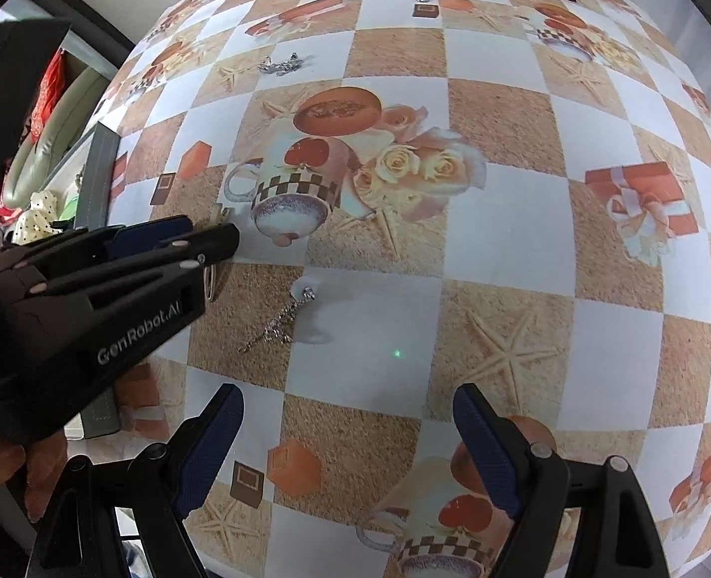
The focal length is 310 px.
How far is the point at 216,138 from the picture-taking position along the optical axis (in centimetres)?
18.1

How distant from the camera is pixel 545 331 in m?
0.120

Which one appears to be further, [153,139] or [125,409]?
[153,139]

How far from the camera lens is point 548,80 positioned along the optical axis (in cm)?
13.7

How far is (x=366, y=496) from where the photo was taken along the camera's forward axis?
0.124 m

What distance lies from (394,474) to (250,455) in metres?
0.077

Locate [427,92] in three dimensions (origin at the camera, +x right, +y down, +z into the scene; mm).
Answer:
(43, -117, 152)

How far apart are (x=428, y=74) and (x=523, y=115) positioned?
0.206ft

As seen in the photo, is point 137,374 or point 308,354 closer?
point 308,354

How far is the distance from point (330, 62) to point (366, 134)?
80mm

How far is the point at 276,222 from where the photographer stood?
157 millimetres

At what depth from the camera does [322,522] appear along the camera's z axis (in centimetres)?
12.4

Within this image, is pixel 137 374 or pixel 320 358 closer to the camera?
pixel 320 358

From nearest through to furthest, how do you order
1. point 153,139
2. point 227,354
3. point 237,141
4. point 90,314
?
point 90,314 < point 227,354 < point 237,141 < point 153,139

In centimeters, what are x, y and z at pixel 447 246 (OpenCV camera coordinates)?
(4.2, -2.0, 13.6)

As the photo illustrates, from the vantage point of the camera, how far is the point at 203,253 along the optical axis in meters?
0.126

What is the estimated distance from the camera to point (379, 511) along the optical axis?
12.0 cm

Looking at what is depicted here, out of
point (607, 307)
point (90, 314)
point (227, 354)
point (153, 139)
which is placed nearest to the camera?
point (90, 314)

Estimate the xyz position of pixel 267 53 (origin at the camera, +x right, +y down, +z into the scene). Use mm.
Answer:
(-70, -195, 190)

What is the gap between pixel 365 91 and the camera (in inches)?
6.32

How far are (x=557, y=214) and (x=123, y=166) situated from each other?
334 millimetres

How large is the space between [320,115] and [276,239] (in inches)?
3.23
